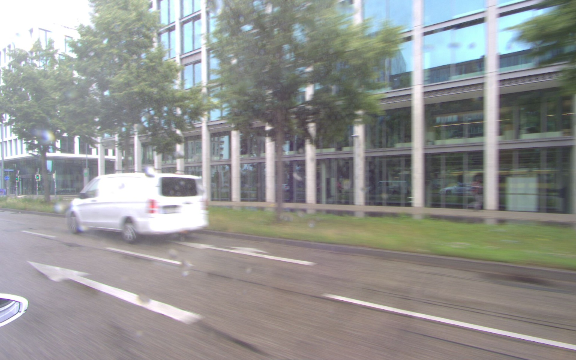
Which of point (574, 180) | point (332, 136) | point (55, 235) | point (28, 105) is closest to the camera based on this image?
point (55, 235)

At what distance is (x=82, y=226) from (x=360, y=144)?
16113 mm

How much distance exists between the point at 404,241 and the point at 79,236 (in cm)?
922

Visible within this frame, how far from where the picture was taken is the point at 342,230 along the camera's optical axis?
9.65 meters

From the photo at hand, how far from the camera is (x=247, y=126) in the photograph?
11247 millimetres

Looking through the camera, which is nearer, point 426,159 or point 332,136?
point 332,136

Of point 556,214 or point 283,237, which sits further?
point 556,214

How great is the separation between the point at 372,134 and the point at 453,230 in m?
14.9

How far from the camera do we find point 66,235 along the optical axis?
8.93 metres

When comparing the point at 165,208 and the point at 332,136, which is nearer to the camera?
the point at 165,208

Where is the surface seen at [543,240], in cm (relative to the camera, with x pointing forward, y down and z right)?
(793, 142, 688)

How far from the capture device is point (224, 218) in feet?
42.4

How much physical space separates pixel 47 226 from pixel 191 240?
22.1 ft

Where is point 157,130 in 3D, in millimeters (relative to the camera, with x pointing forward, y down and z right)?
(16505, -2952, -7346)

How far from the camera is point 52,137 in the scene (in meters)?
19.5

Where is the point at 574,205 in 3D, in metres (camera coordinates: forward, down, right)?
(15.80, 1.05, 15.34)

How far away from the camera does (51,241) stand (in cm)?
788

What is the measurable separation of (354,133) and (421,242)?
544 inches

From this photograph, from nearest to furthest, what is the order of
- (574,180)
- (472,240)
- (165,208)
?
(165,208) → (472,240) → (574,180)

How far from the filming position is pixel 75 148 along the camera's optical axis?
173 feet

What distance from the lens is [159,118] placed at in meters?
16.2

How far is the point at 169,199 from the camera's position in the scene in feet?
23.6

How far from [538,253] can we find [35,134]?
27492 mm
